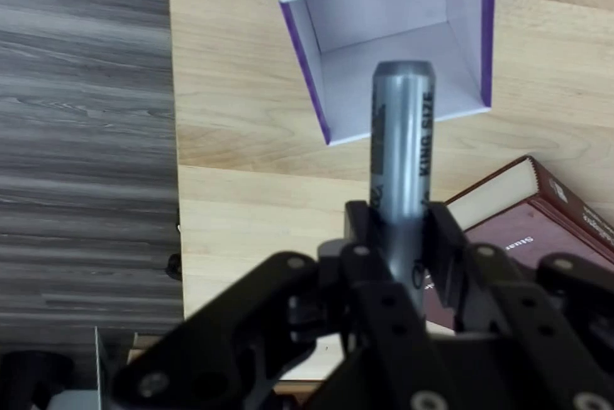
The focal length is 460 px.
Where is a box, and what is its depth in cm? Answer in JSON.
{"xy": [381, 6], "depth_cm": 26.2}
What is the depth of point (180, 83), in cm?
29.8
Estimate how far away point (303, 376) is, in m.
0.704
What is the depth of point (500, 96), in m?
0.319
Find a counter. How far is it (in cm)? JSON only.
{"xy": [248, 126], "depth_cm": 32.8}
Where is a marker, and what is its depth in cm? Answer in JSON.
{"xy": [404, 152], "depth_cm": 14.8}
